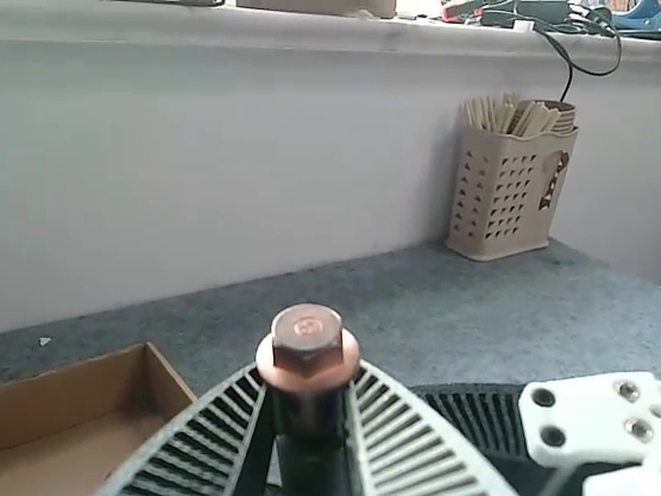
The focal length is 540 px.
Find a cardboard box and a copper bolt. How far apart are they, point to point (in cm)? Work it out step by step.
Cardboard box: at (25, 446), depth ≈ 35.8 cm
Copper bolt: at (308, 356), depth ≈ 11.3 cm
Gap across the image ≈ 21.1 cm
Depth gap = 35.8 - 11.3 = 24.5 cm
Distance = √(gap across the image² + depth gap²) = √(21.1² + 24.5²) = 32.3 cm
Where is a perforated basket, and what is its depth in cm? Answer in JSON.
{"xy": [509, 181], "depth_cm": 64.0}
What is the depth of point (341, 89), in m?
0.54
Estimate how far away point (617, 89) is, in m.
0.74
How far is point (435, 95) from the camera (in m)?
0.61
